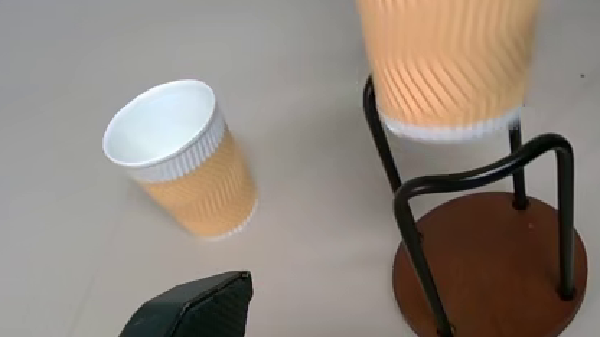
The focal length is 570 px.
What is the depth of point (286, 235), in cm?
36.7
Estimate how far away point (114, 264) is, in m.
0.389
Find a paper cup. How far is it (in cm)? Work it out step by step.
Pixel: (192, 172)
Edges: (133, 99), (253, 209)
Size in the image = sqrt((253 - 133)**2 + (209 - 99)**2) = 163 px
Actual size ~ 10.1 cm
Distance = focal length * actual size / size in the image = 570 * 10.1 / 163 = 35.3 cm
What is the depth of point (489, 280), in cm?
30.6
